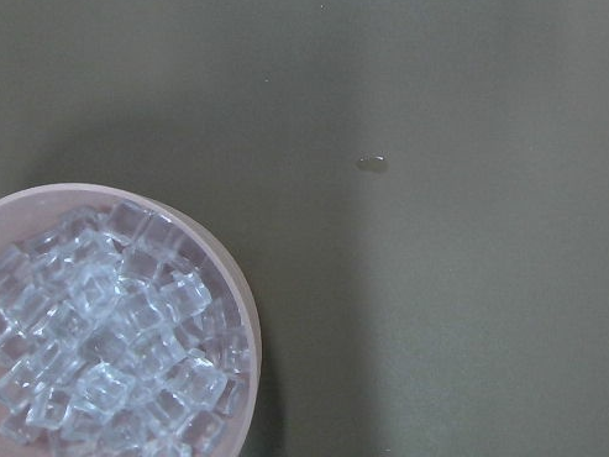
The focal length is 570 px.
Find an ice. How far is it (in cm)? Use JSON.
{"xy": [48, 406], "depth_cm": 34.4}
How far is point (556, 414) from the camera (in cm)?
39.0
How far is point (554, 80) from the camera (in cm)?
39.0
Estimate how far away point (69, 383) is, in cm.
34.2
